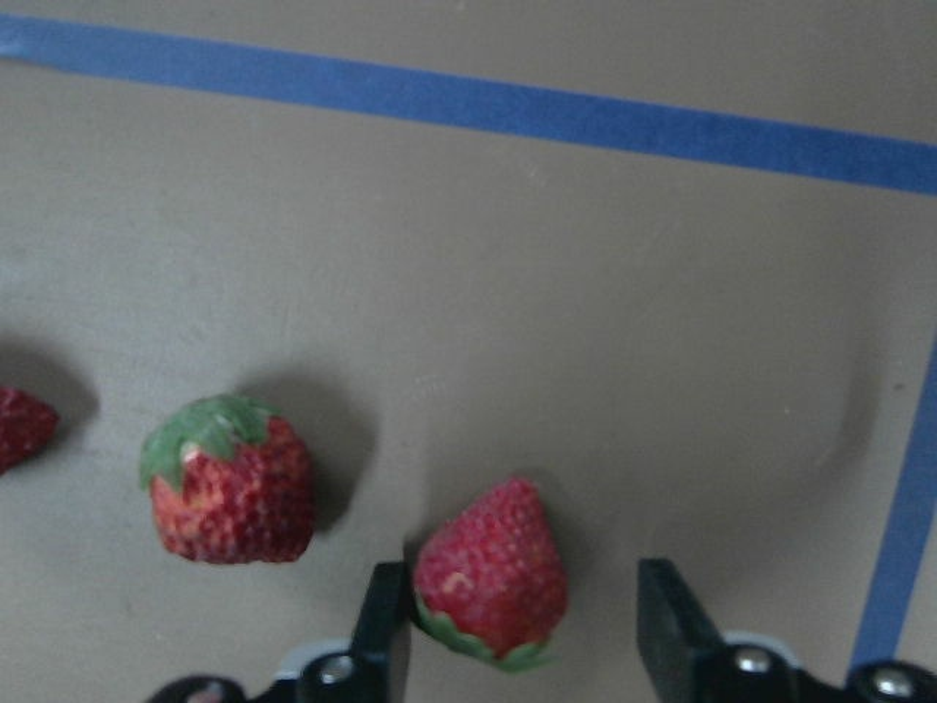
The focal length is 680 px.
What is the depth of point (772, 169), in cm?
13.9
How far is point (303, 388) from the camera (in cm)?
14.9
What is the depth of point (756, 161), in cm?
13.9
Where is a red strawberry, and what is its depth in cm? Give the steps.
Location: (226, 469)
Edge pixels: (142, 482), (312, 476)
Span in the image = sqrt((312 - 142)**2 + (482 - 476)**2) = 170 px
Physical span ~ 3.1 cm
Depth = focal length * physical span / span in the image = 680 * 3.1 / 170 = 12.4 cm
